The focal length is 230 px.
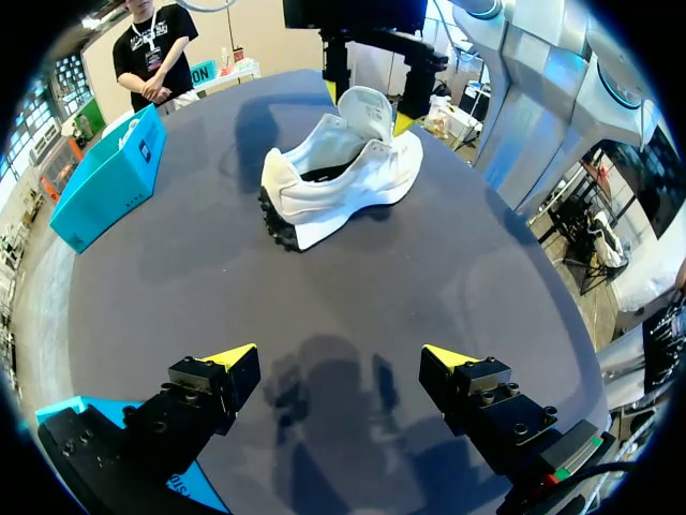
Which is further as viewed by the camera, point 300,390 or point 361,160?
point 361,160

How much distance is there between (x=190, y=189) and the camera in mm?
348

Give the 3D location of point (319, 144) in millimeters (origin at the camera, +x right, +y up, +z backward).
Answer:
(-28, 156, -269)

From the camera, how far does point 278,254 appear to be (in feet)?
0.930

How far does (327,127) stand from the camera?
257 millimetres

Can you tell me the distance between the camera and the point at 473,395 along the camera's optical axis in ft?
0.190

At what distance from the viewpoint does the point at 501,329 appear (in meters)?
0.237

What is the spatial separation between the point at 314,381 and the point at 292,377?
2.4cm

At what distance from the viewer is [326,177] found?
0.293 metres

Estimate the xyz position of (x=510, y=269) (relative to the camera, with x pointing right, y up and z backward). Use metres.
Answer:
(0.264, -0.011, -0.281)

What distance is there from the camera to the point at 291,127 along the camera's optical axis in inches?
17.61

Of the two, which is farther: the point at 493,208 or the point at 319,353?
the point at 493,208

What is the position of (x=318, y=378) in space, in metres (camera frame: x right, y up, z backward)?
(-0.023, -0.120, -0.214)

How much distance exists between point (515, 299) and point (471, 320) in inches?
3.70

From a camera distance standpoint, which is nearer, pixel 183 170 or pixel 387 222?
pixel 387 222

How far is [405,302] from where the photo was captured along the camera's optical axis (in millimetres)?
257

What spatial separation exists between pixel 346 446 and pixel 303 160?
34.0cm

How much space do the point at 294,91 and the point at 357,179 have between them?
601mm

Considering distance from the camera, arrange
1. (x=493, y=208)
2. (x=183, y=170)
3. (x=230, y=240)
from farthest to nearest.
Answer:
(x=183, y=170), (x=493, y=208), (x=230, y=240)

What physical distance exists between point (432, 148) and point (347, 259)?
1.104 feet

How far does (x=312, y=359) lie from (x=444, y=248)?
225mm

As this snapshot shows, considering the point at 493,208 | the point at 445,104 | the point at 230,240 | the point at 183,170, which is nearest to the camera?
the point at 230,240

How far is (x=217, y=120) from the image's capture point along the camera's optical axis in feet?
1.628
